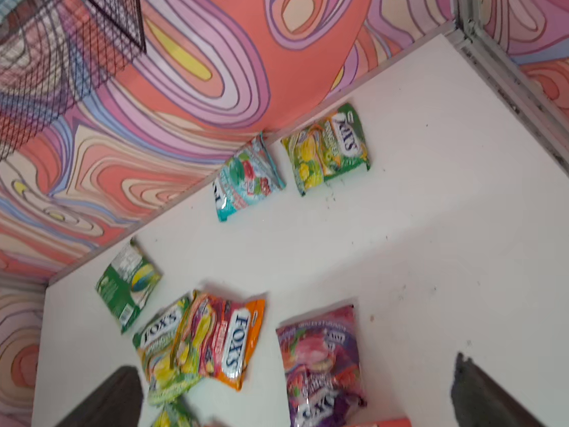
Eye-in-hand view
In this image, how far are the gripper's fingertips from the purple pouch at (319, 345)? approx. 16.6 in
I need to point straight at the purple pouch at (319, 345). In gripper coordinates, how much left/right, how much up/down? 1.7 in right; 12.4 in down
